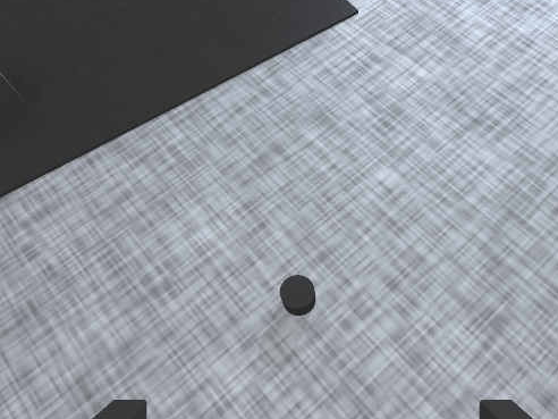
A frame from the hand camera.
What is the current distance between the fingertips and the cap at column 297, row 294 in centimeters? Roughly is fine. Just the number.
13
how do i move the hand so it points straight at point column 5, row 265, left/right and up/down
I need it in centimeters. Roughly is fine.
left by 21 and up by 3
Is point column 39, row 212 to the gripper's left or to its right?
left
how far is point column 39, row 212 off the gripper line vertically in the hand cam
I need it in centimeters. Roughly is fine.
up by 7
Please report the distance between the lens and point column 39, row 212. I need it in centimeters. Roughly is fine. Just the number.
31
